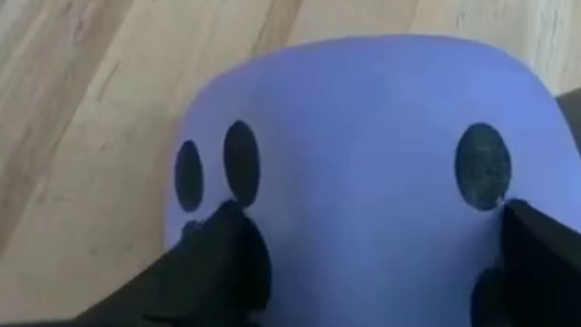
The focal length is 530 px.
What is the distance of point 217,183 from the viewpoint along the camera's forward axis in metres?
0.104

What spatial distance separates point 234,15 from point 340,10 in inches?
1.35

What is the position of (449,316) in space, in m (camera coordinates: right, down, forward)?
(0.027, 0.026, 0.088)

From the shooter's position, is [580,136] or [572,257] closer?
[572,257]

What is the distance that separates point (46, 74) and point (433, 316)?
3.75 inches

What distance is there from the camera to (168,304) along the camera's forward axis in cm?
6.7

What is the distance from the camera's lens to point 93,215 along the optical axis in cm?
12.3

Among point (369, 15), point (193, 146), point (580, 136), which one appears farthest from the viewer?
point (580, 136)

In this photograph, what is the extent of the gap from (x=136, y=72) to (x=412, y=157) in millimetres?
73

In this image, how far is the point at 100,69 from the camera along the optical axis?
0.124m

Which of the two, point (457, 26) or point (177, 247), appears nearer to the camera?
point (177, 247)

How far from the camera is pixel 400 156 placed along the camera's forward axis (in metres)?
0.086

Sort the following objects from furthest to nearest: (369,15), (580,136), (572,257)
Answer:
(580,136) → (369,15) → (572,257)

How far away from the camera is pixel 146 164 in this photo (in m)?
0.128

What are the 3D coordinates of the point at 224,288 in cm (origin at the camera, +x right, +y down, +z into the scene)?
(-1.0, 1.9, 8.1)

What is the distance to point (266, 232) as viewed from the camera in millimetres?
91

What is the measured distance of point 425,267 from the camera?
0.286 feet

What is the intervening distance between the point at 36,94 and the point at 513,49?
0.159 meters

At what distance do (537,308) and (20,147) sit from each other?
0.106m

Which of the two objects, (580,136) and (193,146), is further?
(580,136)

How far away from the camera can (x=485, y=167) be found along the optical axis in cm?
9.3

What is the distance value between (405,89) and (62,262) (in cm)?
8.3

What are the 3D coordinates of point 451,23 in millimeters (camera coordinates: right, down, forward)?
(56, -48, 176)
